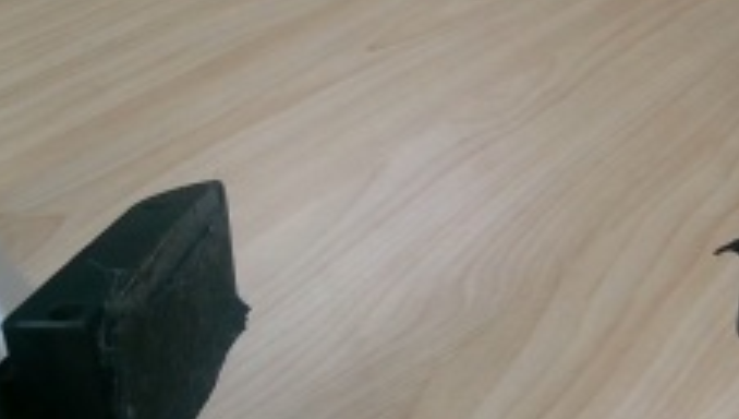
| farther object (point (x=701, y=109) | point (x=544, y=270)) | point (x=701, y=109) |
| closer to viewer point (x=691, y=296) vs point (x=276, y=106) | point (x=691, y=296) |
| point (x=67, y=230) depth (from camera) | 12.8 inches |
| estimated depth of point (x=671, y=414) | 11.4 inches |
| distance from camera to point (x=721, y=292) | 12.6 inches |
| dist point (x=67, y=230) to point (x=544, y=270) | 8.4 inches |
